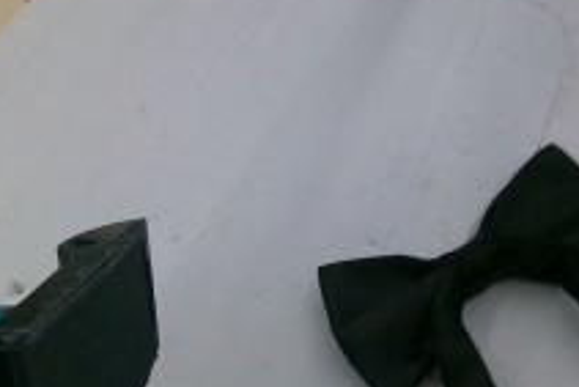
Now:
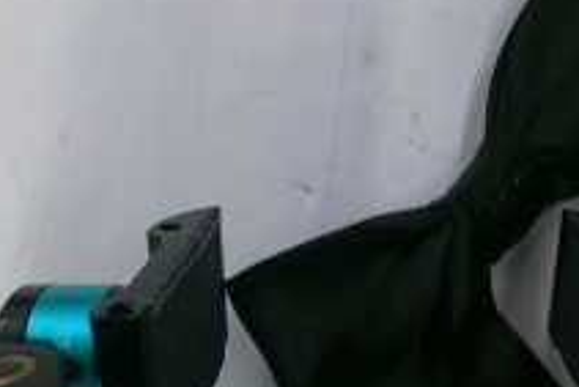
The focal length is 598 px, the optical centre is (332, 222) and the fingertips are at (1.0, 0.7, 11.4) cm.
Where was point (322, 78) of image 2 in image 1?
[398, 190]
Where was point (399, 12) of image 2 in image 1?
[448, 169]
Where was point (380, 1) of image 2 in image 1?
[439, 161]
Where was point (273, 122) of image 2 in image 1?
[364, 205]
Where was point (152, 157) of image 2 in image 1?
[291, 208]
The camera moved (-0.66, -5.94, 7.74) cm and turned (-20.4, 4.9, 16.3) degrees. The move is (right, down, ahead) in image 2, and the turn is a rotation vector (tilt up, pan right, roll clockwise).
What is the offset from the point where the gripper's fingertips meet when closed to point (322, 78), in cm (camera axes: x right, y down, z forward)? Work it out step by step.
Same point in image 1: (398, 190)
Lens distortion: small
Without the rotation = (398, 190) rotated by (20.4, -4.9, -16.3) degrees = (306, -46)
Shift in y = -46 - 78 = -124 px
Pixels from centre = -46 - 222 = -268 px
Depth = (focal length × move down - pixels from centre × move ahead) / shift = (598 × (-5.94) - (-268) × 7.74) / (-124) = (-3552.12 - (-2074.32)) / (-124) = -1477.8 / (-124) = 11.9 cm
Right of the camera = (x - centre x) × depth / focal length = (322 - 332) × 11.9 / 598 = -0.2 cm
Down from the camera = (y - centre y) × depth / focal length = (78 - 222) × 11.9 / 598 = -2.9 cm
From the fingertips = (right, down, depth) - fingertips = (-0.2, -2.9, 11.9) - (1.0, 0.7, 11.4) = (-1.2, -3.6, 0.5) cm
Between the fingers? no
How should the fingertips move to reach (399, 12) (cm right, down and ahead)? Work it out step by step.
Same point in image 1: (448, 169)
Lens distortion: small
Without the rotation = (448, 169) rotated by (20.4, -4.9, -16.3) degrees = (352, -85)
Shift in y = -85 - 12 = -97 px
Pixels from centre = -85 - 222 = -307 px
Depth = (focal length × move down - pixels from centre × move ahead) / shift = (598 × (-5.94) - (-307) × 7.74) / (-97) = (-3552.12 - (-2376.18)) / (-97) = -1175.94 / (-97) = 12.1 cm
Right of the camera = (x - centre x) × depth / focal length = (399 - 332) × 12.1 / 598 = 1.4 cm
Down from the camera = (y - centre y) × depth / focal length = (12 - 222) × 12.1 / 598 = -4.2 cm
From the fingertips = (right, down, depth) - fingertips = (1.4, -4.2, 12.1) - (1.0, 0.7, 11.4) = (0.4, -4.9, 0.7) cm
Between the fingers? no
